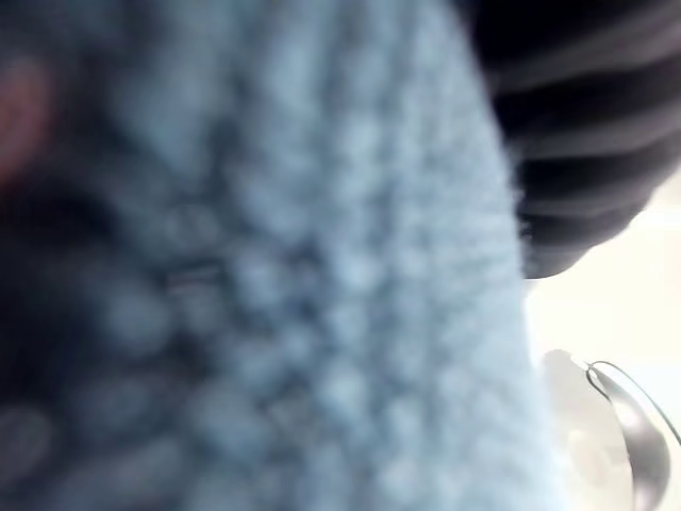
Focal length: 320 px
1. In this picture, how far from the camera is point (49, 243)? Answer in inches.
roughly 1.1 inches
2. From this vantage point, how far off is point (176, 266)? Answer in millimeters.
roughly 34 millimeters
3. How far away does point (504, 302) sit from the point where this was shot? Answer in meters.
roughly 0.048 meters
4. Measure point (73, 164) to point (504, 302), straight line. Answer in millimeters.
roughly 53 millimeters
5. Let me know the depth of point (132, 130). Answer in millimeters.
roughly 29 millimeters
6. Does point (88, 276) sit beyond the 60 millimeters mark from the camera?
no
